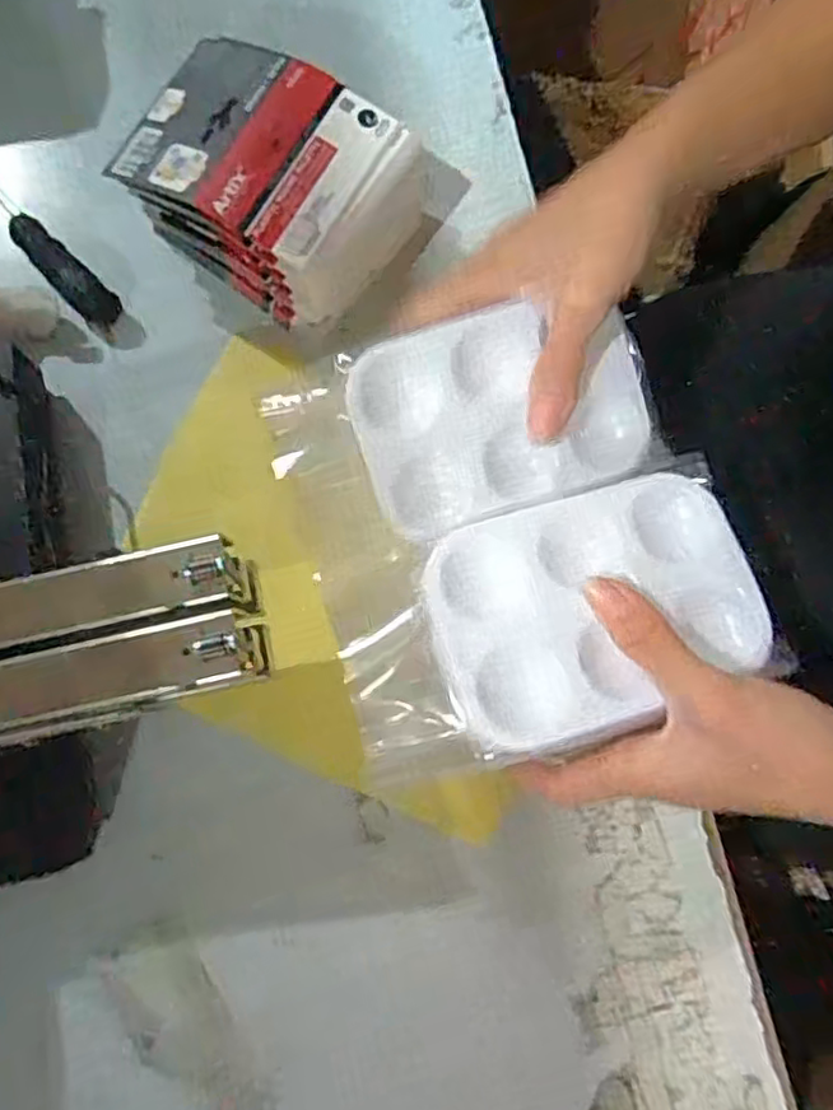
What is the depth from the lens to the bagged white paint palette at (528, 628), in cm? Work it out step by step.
Edge pixels: (340, 661), (758, 585)
Physical span across the line of sight ≈ 16.4 cm
Apparent span = sqrt((758 - 340)^2 + (661 - 585)^2) = 425 px
Focal length ≈ 770 px
Depth = focal length * physical span / apparent span = 770 * 16.4 / 425 = 29.7 cm
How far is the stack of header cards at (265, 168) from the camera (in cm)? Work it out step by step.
Edge pixels: (160, 92), (392, 263)
Physical span across the line of sight ≈ 16.1 cm
Apparent span = sqrt((392 - 160)^2 + (263 - 92)^2) = 288 px
Depth = focal length * physical span / apparent span = 770 * 16.1 / 288 = 43.0 cm
